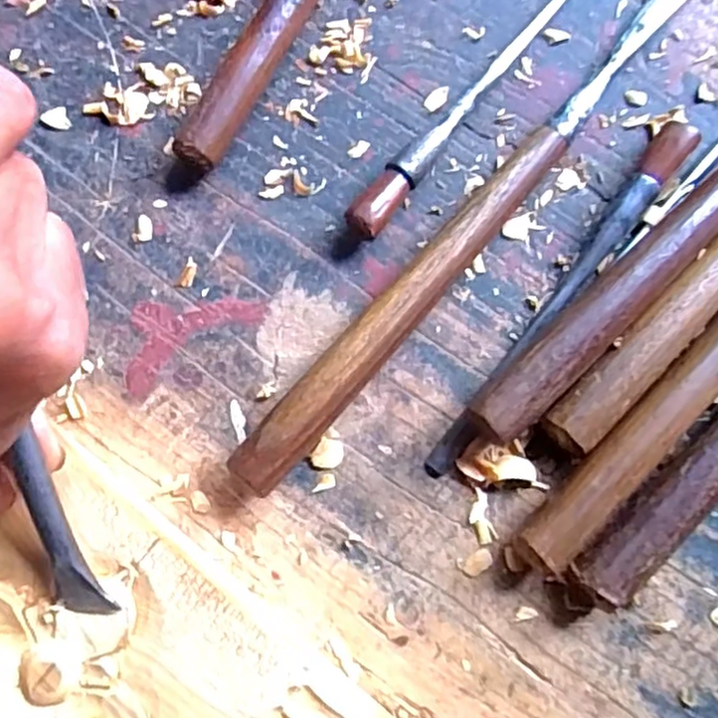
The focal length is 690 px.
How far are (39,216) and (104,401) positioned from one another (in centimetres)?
8.9

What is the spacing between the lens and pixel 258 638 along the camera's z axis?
0.665ft

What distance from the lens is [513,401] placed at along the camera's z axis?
0.22 m

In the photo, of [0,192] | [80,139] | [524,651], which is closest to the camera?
[0,192]

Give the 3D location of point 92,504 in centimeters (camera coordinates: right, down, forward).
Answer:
(-8.0, 4.4, 20.6)

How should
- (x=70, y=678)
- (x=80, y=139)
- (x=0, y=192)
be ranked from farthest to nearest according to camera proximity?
1. (x=80, y=139)
2. (x=70, y=678)
3. (x=0, y=192)

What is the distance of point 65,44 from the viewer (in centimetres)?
26.1

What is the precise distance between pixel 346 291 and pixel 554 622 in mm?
131

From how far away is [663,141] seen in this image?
9.81 inches

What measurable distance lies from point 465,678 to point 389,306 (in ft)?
0.40

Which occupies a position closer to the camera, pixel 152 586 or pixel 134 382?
pixel 152 586

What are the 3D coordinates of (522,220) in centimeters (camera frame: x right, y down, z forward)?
(6.0, -5.1, 25.4)

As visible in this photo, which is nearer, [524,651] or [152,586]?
[152,586]

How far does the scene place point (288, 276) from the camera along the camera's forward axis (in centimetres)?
24.8

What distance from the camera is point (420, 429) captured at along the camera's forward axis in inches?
9.48

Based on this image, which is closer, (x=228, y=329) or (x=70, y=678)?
(x=70, y=678)

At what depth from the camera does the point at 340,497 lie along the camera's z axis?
23.6 cm

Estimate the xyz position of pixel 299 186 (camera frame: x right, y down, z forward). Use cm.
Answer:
(-2.2, -6.4, 25.4)

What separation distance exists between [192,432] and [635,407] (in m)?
0.15

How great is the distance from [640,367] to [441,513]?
83mm

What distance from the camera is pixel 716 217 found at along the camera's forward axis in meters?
0.24

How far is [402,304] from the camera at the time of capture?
229mm

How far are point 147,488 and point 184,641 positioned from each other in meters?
0.05
